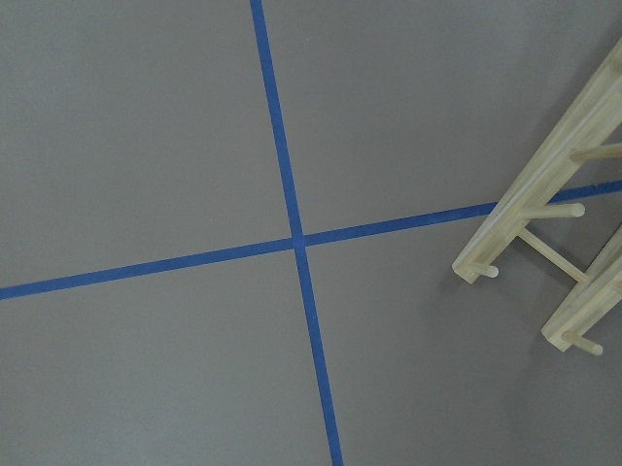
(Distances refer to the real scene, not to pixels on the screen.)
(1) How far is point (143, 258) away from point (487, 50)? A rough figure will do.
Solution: 0.35 meters
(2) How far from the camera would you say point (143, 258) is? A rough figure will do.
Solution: 0.39 meters
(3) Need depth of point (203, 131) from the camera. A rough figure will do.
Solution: 0.38 meters
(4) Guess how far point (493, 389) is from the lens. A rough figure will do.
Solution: 0.39 meters
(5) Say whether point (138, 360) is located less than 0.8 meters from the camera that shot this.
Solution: yes
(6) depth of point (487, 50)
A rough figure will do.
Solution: 0.39 meters
